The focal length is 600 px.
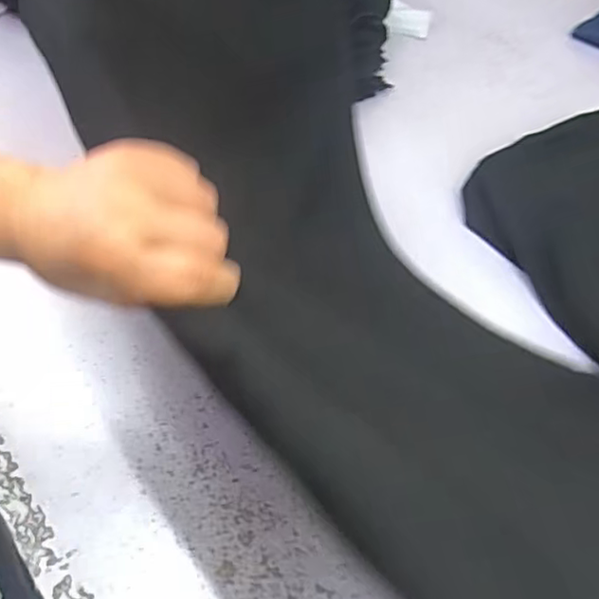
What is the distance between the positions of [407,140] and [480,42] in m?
0.273

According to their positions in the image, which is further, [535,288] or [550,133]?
[550,133]

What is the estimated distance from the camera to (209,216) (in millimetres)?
291

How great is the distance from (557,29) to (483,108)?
256mm

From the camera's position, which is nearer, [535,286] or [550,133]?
[535,286]

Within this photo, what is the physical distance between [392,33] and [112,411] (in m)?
0.652

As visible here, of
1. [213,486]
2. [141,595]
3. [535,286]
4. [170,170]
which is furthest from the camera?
[535,286]

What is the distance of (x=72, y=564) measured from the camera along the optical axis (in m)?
0.441

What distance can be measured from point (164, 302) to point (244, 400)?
57mm

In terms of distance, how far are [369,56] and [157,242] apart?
1.867 ft

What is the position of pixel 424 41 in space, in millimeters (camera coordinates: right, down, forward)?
(174, -377, 870)

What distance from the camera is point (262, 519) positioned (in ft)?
1.591

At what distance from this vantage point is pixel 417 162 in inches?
28.50

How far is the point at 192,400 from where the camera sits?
1.701ft

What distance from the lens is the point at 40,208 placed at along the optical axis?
0.296 meters

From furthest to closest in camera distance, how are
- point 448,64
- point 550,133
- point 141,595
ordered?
point 448,64 > point 550,133 > point 141,595

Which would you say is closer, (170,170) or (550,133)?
(170,170)

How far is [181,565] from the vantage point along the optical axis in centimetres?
45.7

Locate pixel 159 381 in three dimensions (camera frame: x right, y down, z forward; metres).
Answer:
(-0.124, 0.068, 0.522)

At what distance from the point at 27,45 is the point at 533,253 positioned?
0.671m

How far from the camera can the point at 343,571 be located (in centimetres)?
47.9

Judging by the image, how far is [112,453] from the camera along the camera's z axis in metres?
0.484

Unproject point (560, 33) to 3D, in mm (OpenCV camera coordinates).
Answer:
(382, -407, 945)
